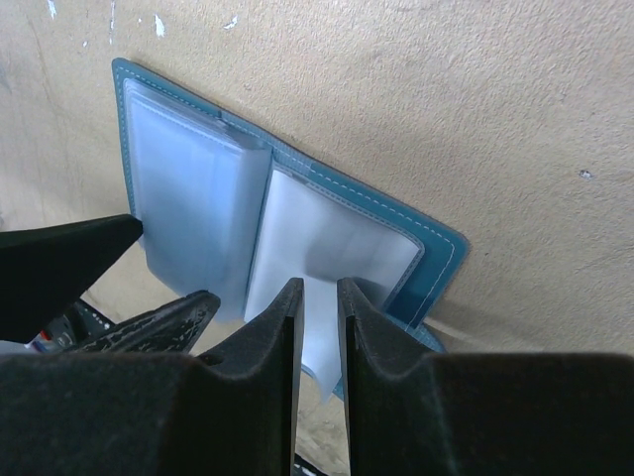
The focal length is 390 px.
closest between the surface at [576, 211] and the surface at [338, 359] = The surface at [576, 211].
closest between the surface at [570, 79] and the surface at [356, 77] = The surface at [570, 79].
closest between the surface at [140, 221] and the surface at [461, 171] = The surface at [461, 171].
